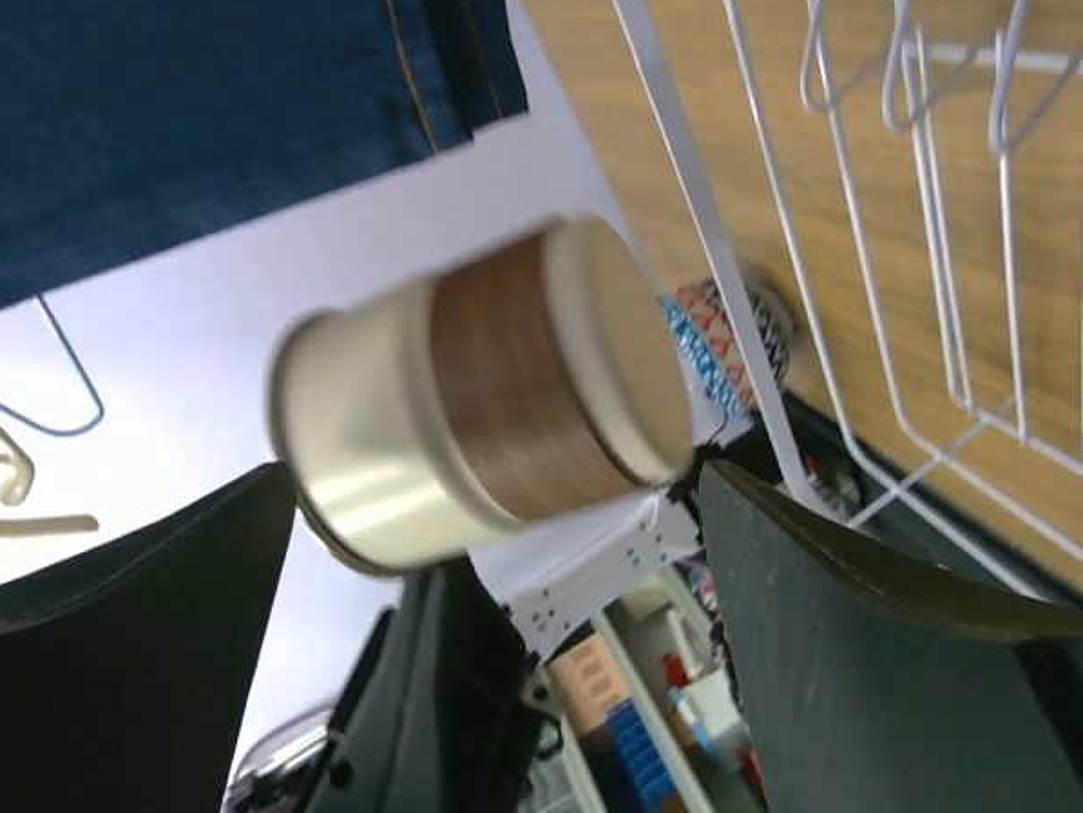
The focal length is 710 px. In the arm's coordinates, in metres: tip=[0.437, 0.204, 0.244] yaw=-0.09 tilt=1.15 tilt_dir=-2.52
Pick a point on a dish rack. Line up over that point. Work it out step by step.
Dish rack: at (1071, 66)
Spot straight below the gripper: (545, 444)
Gap right in the image ≈ -0.013 m (measured in the arm's xy plane; from this camera angle, the point appears right of the landing spot)
Gap up in the image ≈ -0.068 m (measured in the arm's xy plane; from this camera angle, the point appears above the landing spot)
Image right, in the arm's axes = (cos(yaw), sin(yaw)) = (cos(-0.09), sin(-0.09)) = (0.996, -0.090)
Image up, in the arm's axes = (-sin(yaw), cos(yaw)) = (0.090, 0.996)
Move = gap right * image right + gap up * image up = -0.013 * (0.996, -0.090) + (-0.068) * (0.090, 0.996) = (-0.019, -0.067) m
Target = tip + move = (0.437, 0.204) + (-0.019, -0.067) = (0.418, 0.137) m
Length of the move = sqrt((-0.019)^2 + (-0.067)^2) = 0.070 m
Lined up to begin with (within 0.02 m)? 0.070 >= 0.02, so no
